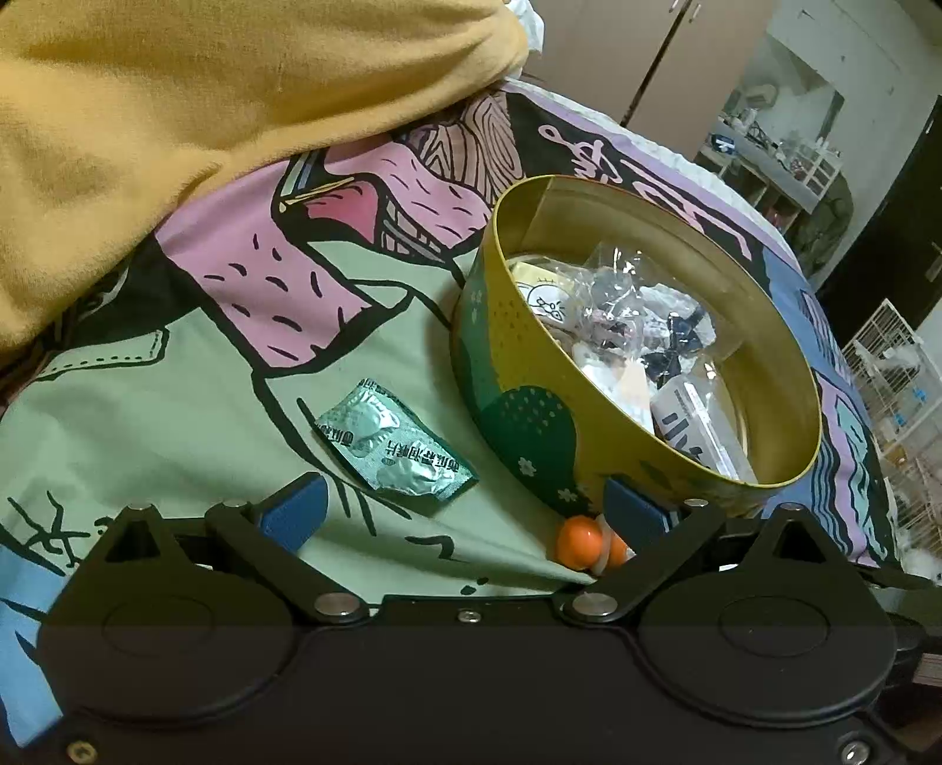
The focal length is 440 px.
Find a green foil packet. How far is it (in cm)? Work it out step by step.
Position in the image: (374, 431)
Edges: (364, 482), (422, 424)
Size in pixels = √((422 − 364)² + (482 − 424)²) = 82 px
Real size ≈ 3.8 cm
Distance = focal length × real size ÷ size in pixels = 440 × 3.8 ÷ 82 = 20.4 cm
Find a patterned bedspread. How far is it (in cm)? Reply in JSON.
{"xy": [318, 275], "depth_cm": 25.4}
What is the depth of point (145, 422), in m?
0.15
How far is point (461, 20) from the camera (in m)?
0.37
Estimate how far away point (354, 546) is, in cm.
16.6
